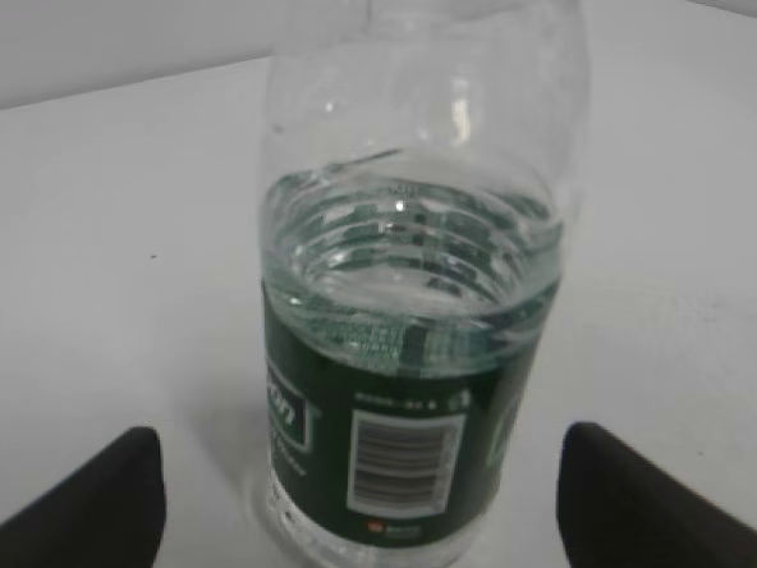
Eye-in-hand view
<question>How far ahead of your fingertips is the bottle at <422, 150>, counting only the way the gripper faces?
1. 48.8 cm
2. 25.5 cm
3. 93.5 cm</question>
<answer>2. 25.5 cm</answer>
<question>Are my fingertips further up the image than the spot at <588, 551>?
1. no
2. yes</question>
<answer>2. yes</answer>
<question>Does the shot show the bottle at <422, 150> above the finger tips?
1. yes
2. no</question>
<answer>1. yes</answer>
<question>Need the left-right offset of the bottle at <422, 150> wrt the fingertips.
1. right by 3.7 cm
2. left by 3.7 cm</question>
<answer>1. right by 3.7 cm</answer>
